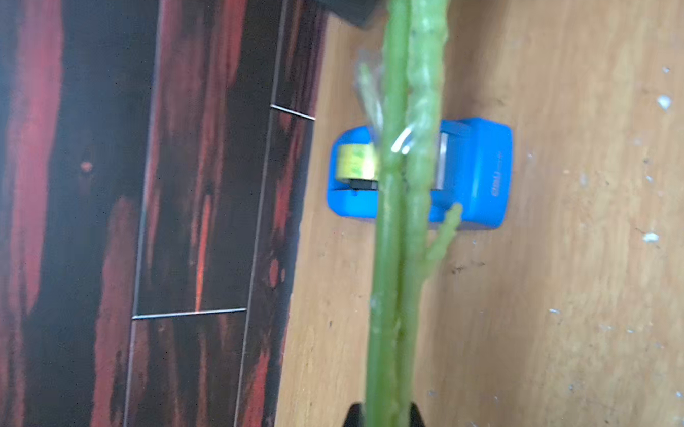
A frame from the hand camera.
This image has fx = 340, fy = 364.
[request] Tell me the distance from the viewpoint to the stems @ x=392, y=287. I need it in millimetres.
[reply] 68 millimetres from the camera.
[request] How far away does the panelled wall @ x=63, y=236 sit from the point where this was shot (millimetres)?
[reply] Depth: 317 millimetres.
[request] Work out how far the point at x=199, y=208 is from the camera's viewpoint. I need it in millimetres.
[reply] About 369 millimetres from the camera.
